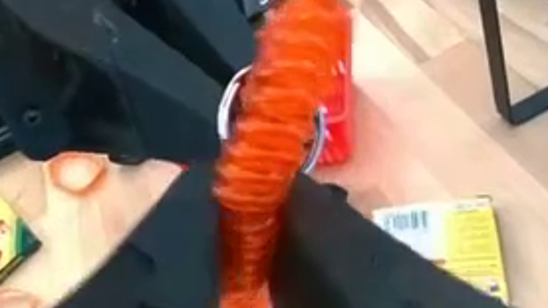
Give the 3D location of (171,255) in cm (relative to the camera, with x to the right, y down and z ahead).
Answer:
(-1.1, 1.1, 7.1)

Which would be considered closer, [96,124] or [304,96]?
[304,96]

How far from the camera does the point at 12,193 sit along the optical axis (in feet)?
1.936

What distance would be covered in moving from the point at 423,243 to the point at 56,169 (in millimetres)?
348

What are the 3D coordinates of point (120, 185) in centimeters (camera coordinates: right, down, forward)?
(-13.3, 2.7, 54.8)

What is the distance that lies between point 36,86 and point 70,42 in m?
0.026

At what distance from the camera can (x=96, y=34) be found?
13.3 centimetres

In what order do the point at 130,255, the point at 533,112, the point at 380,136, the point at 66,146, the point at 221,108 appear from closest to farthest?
the point at 130,255 → the point at 221,108 → the point at 66,146 → the point at 533,112 → the point at 380,136

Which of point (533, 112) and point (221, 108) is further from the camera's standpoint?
point (533, 112)

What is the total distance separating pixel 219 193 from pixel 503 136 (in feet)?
1.304

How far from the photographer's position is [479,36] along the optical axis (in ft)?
1.714

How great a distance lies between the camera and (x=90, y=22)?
135mm

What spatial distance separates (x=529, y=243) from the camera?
40.0 centimetres

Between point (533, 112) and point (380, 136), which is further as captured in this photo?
point (380, 136)

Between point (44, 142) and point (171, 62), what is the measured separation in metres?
0.054

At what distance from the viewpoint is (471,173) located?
1.454 feet

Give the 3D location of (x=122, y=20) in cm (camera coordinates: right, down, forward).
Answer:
(-3.3, -2.9, 13.5)

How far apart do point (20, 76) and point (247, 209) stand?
0.085 m

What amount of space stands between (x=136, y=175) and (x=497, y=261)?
0.961 ft

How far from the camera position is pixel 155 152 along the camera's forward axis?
14.2 cm

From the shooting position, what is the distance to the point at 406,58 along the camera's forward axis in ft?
1.752

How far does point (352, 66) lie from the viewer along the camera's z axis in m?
0.549

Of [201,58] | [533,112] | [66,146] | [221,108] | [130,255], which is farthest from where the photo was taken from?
[533,112]
